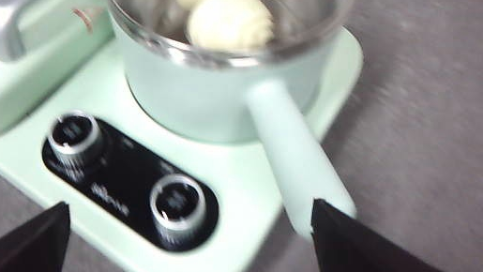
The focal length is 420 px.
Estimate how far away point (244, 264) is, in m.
0.250
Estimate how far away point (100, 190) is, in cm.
27.6
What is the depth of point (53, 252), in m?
0.109
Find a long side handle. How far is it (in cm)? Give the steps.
Pixel: (307, 177)
Endpoints: (272, 167), (319, 144)
Span in the image = √((319 - 272)² + (167 - 144)²) = 52 px
True span ≈ 2.7 cm
Depth = focal length × true span / span in the image = 420 × 2.7 / 52 = 21.8 cm
